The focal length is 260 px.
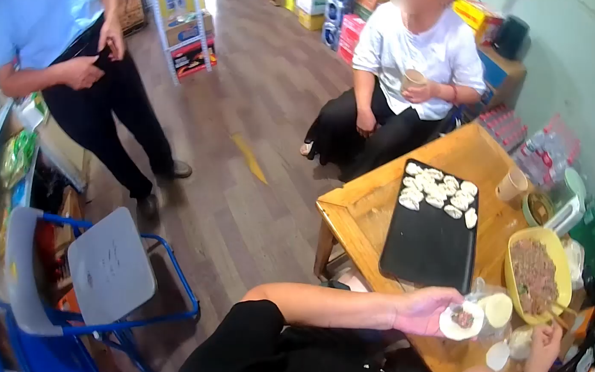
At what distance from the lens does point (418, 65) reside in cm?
81.0

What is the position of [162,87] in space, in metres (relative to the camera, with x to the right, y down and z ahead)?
(-1.115, -0.782, 1.820)

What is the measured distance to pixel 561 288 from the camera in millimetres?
374

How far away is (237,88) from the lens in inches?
67.43

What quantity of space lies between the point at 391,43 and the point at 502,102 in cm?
90.6

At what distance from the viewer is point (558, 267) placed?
1.326 feet

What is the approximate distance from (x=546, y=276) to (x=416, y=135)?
732mm

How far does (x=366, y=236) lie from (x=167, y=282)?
37.42 inches

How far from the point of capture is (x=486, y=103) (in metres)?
1.037

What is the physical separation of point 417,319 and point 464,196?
38.8 centimetres

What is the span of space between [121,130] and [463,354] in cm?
142.6

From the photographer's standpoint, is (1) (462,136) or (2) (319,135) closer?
(1) (462,136)

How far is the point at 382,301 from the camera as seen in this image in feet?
1.145

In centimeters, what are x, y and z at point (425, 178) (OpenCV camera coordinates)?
(31.7, -2.1, 60.0)

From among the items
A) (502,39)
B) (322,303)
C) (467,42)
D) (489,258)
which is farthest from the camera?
(502,39)

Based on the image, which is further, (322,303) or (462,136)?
(462,136)

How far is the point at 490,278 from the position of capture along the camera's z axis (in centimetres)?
46.7

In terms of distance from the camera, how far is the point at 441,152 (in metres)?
0.667

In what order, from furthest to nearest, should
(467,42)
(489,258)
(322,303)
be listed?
(467,42) → (489,258) → (322,303)

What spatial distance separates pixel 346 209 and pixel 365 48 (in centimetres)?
69.4

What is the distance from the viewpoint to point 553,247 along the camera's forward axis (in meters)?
0.422

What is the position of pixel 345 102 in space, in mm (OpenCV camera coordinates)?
(185, -338, 1014)

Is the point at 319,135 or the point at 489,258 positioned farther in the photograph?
the point at 319,135
